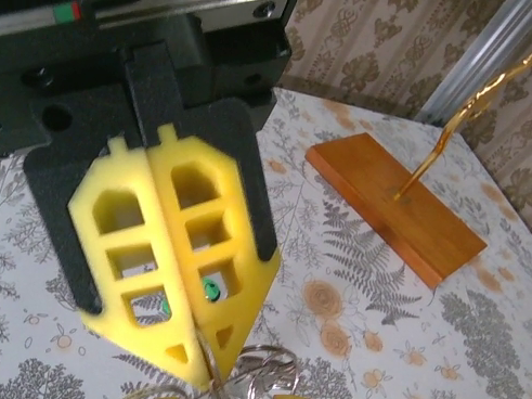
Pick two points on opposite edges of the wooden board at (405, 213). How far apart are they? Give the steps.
True span: about 20.7 cm
Edge pixels: (333, 141), (458, 267)
Span in pixels = sqrt((458 - 333)^2 + (267 - 141)^2) = 177 px
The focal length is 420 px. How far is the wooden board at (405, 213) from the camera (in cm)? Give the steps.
Distance from the camera = focal length * true span / span in pixels = 420 * 20.7 / 177 = 49.1 cm
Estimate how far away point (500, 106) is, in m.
0.674
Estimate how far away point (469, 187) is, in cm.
61.3
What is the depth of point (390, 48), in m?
0.670
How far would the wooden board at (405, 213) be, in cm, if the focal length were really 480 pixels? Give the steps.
Distance from the camera = focal length * true span / span in pixels = 480 * 20.7 / 177 = 56.1 cm
